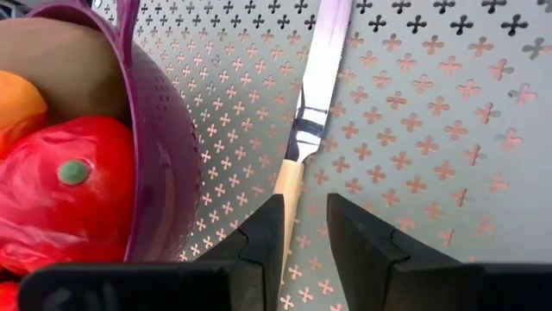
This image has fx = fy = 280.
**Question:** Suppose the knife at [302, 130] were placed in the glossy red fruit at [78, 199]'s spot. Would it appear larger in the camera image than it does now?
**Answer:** yes

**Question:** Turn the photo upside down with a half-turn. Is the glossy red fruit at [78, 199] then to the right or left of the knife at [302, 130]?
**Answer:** right

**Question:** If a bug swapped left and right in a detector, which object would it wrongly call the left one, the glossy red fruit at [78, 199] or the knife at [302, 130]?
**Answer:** the knife

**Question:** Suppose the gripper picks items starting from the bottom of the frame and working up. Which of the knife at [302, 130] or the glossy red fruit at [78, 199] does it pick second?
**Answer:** the knife

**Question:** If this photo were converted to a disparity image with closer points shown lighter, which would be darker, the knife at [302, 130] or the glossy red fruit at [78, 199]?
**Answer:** the knife

